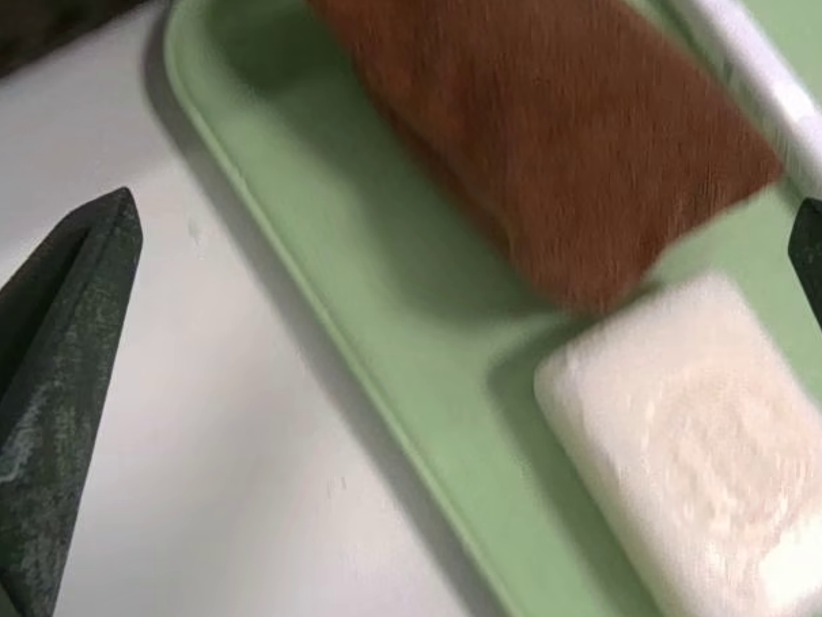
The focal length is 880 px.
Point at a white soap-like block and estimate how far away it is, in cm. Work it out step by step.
Location: (718, 468)
Edges: (613, 526), (816, 405)
Size in the image = √((816 - 613)² + (526 - 405)²) = 236 px
Real size ≈ 6.1 cm
Distance = focal length × real size / size in the image = 880 × 6.1 / 236 = 22.7 cm
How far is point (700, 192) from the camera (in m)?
0.209
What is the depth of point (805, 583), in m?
0.209
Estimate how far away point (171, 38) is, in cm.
25.2
